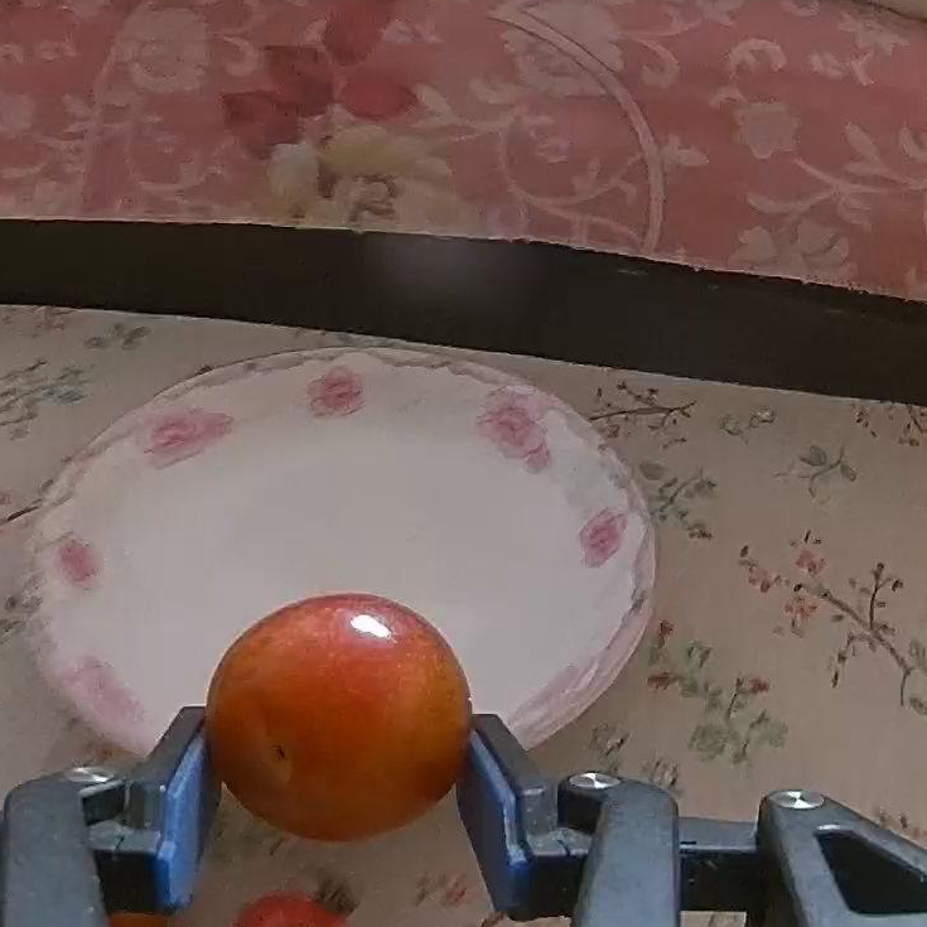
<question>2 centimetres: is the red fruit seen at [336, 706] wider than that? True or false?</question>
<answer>true</answer>
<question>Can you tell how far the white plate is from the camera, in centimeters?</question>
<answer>31.2</answer>
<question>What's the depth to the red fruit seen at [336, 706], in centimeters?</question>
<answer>12.1</answer>
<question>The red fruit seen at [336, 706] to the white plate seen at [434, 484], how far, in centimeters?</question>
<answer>19.7</answer>
